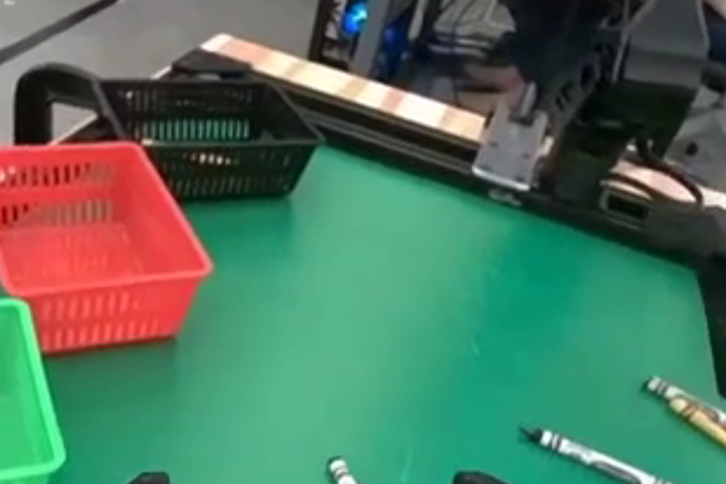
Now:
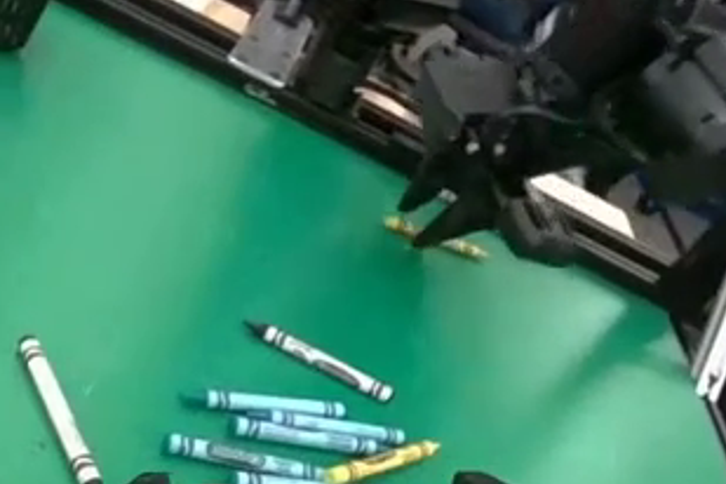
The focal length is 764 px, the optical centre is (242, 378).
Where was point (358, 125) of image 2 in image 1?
[608, 215]
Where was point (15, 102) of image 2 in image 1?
[289, 240]
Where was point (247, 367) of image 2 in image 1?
[529, 472]
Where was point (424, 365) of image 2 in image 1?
[707, 458]
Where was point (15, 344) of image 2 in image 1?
[325, 465]
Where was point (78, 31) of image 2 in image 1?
[331, 165]
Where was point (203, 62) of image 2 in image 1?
[445, 174]
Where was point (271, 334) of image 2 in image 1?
[547, 438]
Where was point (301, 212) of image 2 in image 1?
[559, 310]
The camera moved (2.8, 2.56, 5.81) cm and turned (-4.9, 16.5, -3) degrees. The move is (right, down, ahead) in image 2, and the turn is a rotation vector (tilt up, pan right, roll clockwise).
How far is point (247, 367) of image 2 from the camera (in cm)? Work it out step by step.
Match in image 1: (529, 472)
Lens distortion: small
With the camera's turn undone = (529, 472) rotated by (4.9, -16.5, 3) degrees = (292, 410)
Shift in x = 292 - 247 = 45 px
Pixels from centre = 292 - 242 = 50 px
Depth = (focal length * move right - pixels from centre * move ahead) / shift = (764 * 2.8 - 50 * 5.81) / 45 = (2139.2 - 290.5) / 45 = 1848.7 / 45 = 41.1 cm
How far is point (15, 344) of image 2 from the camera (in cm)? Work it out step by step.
Match in image 1: (325, 465)
Lens distortion: small
With the camera's turn undone = (325, 465) rotated by (4.9, -16.5, 3) degrees = (100, 398)
Shift in x = 100 - 15 = 85 px
Pixels from centre = 100 - 242 = -142 px
Depth = (focal length * move right - pixels from centre * move ahead) / shift = (764 * 2.8 - (-142) * 5.81) / 85 = (2139.2 - (-825.02)) / 85 = 2964.22 / 85 = 34.9 cm
